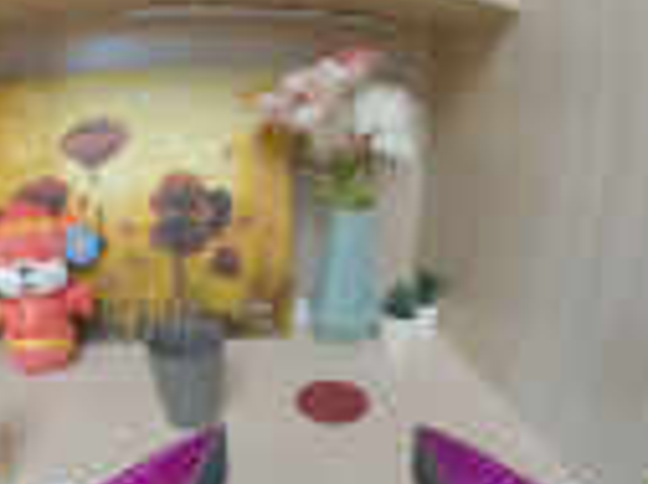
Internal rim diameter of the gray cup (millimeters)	84 millimeters
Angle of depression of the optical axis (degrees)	17 degrees
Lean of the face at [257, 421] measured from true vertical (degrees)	90 degrees
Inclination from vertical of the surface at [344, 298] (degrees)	2 degrees
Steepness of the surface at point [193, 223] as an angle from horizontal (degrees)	77 degrees
